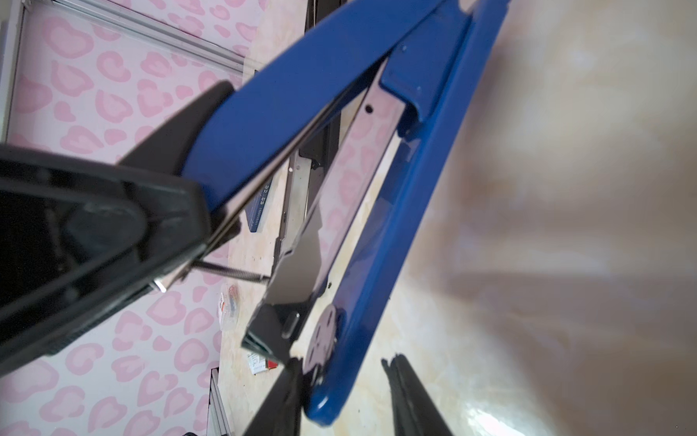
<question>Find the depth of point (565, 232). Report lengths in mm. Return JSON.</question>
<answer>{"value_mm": 86}</answer>
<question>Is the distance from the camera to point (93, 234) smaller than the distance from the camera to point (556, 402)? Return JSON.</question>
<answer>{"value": true}</answer>
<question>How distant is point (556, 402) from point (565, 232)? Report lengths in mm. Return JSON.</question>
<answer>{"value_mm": 51}</answer>
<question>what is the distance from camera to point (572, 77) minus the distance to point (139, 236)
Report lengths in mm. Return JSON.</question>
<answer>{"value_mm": 26}</answer>
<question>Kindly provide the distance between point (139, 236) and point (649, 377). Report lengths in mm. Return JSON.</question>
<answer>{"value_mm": 133}</answer>
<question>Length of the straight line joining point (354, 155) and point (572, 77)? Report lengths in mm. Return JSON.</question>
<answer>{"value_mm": 76}</answer>
